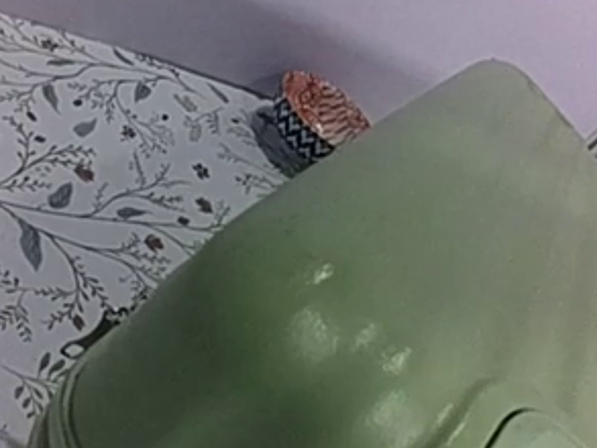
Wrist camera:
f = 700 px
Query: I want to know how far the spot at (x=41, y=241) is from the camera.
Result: 43.3 cm
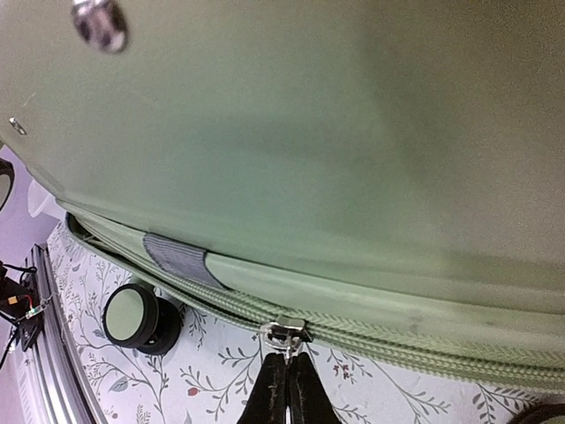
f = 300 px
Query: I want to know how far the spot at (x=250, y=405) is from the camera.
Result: 6.3 cm
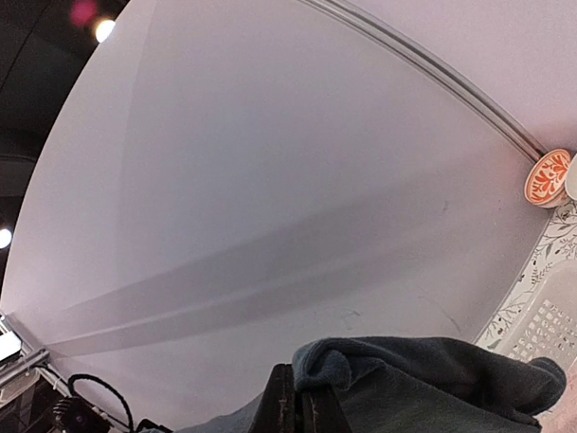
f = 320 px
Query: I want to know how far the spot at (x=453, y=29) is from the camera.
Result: 38.5 cm
